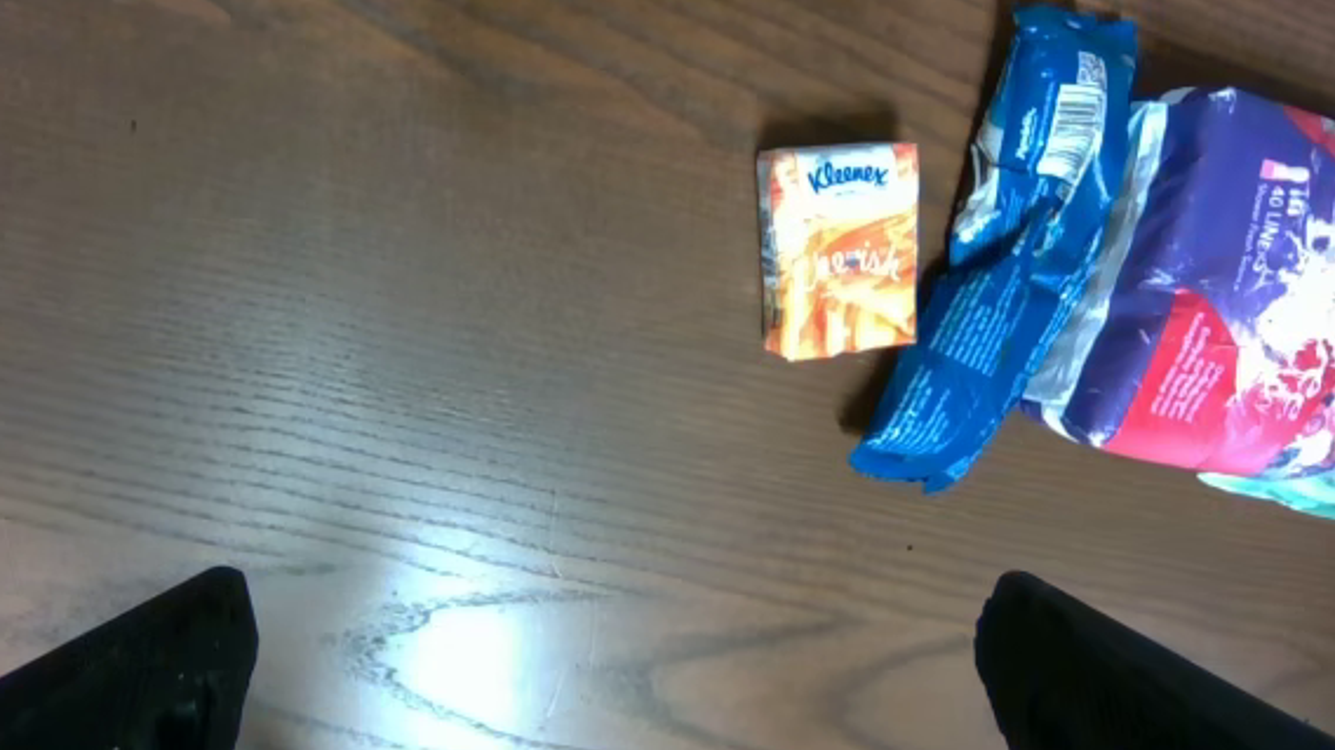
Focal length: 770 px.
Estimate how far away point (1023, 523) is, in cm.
34.4
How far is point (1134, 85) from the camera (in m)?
0.306
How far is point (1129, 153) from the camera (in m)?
0.273
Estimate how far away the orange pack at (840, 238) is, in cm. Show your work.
Real size ≈ 7.2 cm
Edge pixels: (836, 147), (845, 352)
Size in the image = sqrt((845 - 836)^2 + (352 - 147)^2) = 205 px
Distance from the camera = focal length * real size / size in the image = 770 * 7.2 / 205 = 27.0 cm
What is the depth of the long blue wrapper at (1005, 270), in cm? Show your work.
Real size ≈ 18.8 cm
Edge pixels: (924, 488), (1099, 18)
Size in the image = sqrt((1099 - 924)^2 + (488 - 18)^2) = 502 px
Distance from the camera = focal length * real size / size in the image = 770 * 18.8 / 502 = 28.8 cm
